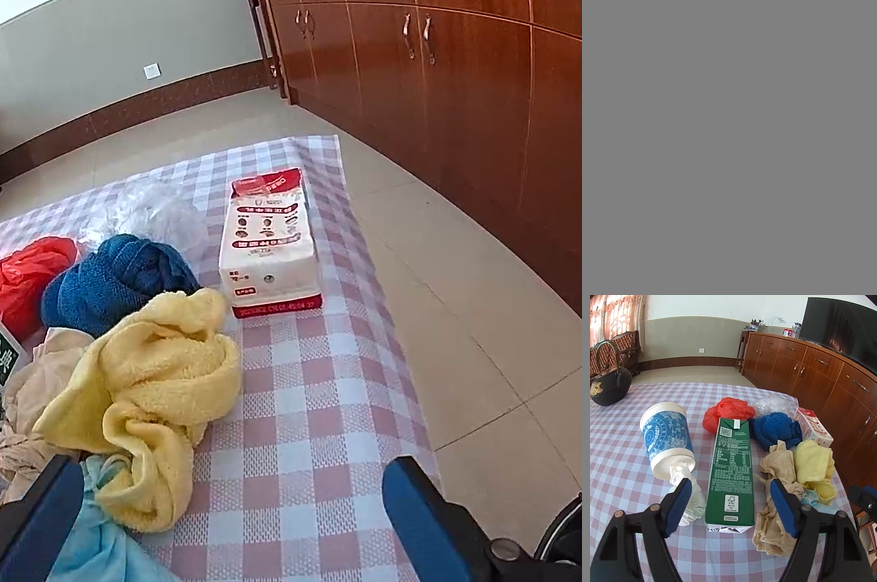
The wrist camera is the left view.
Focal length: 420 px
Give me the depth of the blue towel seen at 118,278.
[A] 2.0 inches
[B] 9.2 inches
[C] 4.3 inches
B

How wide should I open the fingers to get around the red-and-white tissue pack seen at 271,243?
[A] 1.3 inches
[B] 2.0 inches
B

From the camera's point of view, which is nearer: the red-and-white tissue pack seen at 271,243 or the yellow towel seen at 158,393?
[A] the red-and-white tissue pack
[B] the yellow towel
B

